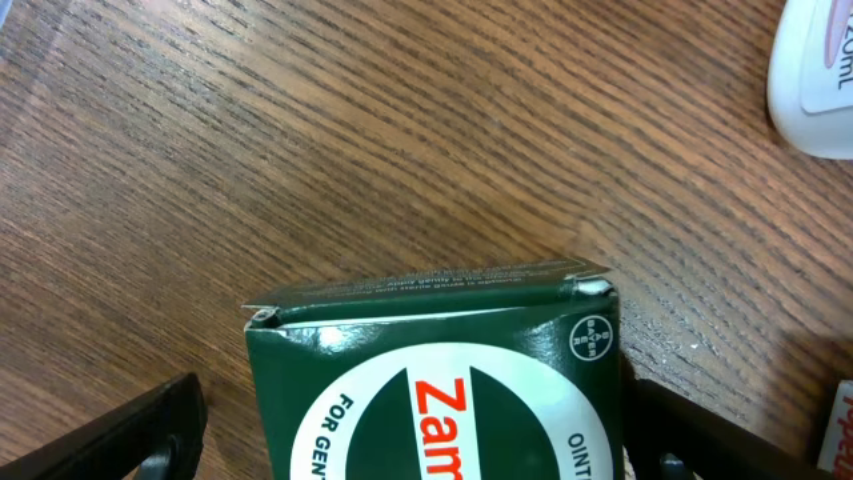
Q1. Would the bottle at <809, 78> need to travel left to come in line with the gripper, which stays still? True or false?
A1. True.

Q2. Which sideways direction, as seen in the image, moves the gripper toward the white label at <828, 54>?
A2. Right.

